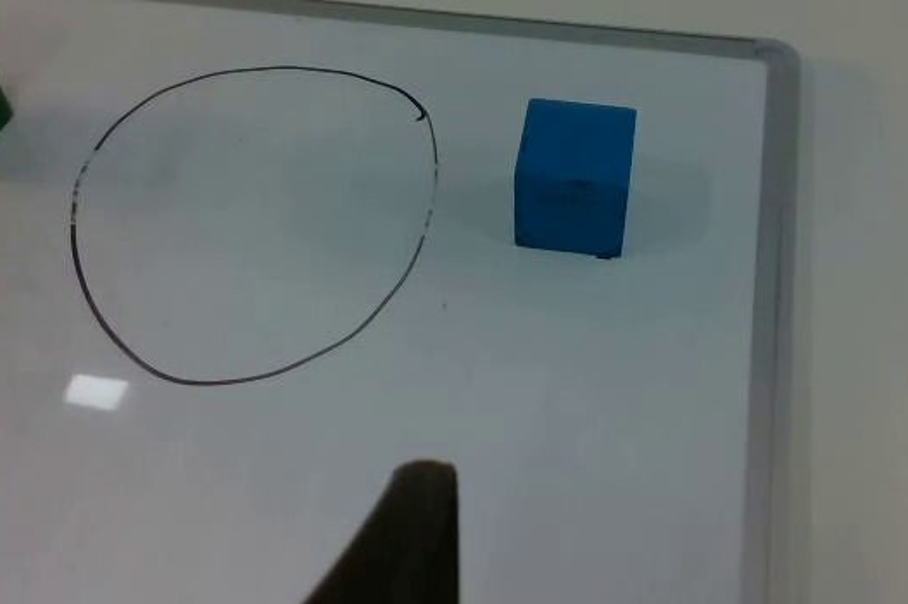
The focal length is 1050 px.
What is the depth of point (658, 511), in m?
0.392
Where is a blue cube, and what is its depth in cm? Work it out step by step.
Location: (579, 144)
Edges: (563, 251), (581, 104)
Apparent span = √((581 - 563)² + (251 - 104)²) = 148 px
Physical span ≈ 6.6 cm
Depth = focal length × physical span / apparent span = 1050 × 6.6 / 148 = 46.8 cm
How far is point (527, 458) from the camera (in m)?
0.409
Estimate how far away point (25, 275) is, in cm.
48.6
